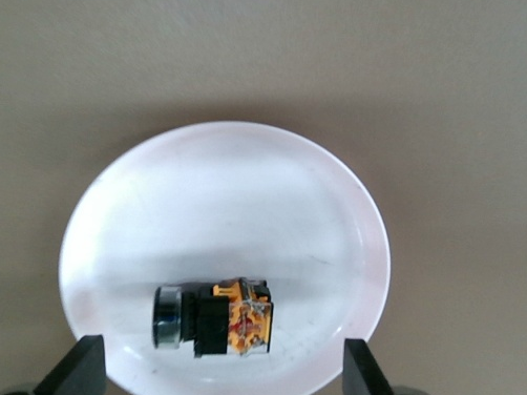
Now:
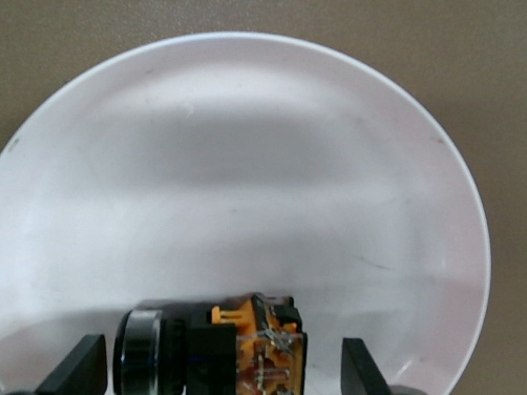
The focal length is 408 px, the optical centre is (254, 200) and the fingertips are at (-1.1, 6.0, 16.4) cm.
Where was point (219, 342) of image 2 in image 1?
[218, 307]
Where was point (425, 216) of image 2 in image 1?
[352, 232]
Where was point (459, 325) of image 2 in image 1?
[372, 302]
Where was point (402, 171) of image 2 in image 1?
[337, 202]
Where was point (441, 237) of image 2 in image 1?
[362, 246]
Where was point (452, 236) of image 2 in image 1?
[369, 247]
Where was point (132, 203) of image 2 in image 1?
[163, 216]
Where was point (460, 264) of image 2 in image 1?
[373, 264]
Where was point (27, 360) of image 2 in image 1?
[88, 313]
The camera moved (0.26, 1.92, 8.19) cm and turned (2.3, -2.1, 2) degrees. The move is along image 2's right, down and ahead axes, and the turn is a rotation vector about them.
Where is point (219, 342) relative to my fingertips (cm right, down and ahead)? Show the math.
Same point in image 1: (218, 307)
Lens distortion: small
With the camera's turn undone = (218, 307) rotated by (-2.3, 2.1, -2) degrees = (237, 325)
Parallax in x = 237 - 219 = 18 px
Pixels from centre = 237 - 254 = -17 px
Depth = (focal length × move right - pixels from centre × move ahead) / parallax = (408 × 0.26 - (-17) × 8.19) / 18 = (106.08 - (-139.23)) / 18 = 245.31 / 18 = 13.6 cm
Right of the camera = (x - centre x) × depth / focal length = (219 - 254) × 13.6 / 408 = -1.2 cm
Down from the camera = (y - centre y) × depth / focal length = (342 - 200) × 13.6 / 408 = 4.7 cm
Offset = (right, down, depth) - fingertips = (-1.2, 4.7, 13.6) - (-1.1, 6.0, 16.4) = (-0.1, -1.3, -2.8) cm
Between the fingers? maybe
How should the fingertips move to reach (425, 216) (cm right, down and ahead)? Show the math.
Same point in image 1: (352, 232)
Lens distortion: small
With the camera's turn undone = (352, 232) rotated by (-2.3, 2.1, -2) degrees = (370, 245)
Parallax in x = 370 - 425 = -55 px
Pixels from centre = 370 - 254 = 116 px
Depth = (focal length × move right - pixels from centre × move ahead) / parallax = (408 × 0.26 - 116 × 8.19) / (-55) = (106.08 - 950.04) / (-55) = -843.96 / (-55) = 15.3 cm
Right of the camera = (x - centre x) × depth / focal length = (425 - 254) × 15.3 / 408 = 6.4 cm
Down from the camera = (y - centre y) × depth / focal length = (216 - 200) × 15.3 / 408 = 0.6 cm
Offset = (right, down, depth) - fingertips = (6.4, 0.6, 15.3) - (-1.1, 6.0, 16.4) = (7.5, -5.4, -1.1) cm
Between the fingers? no
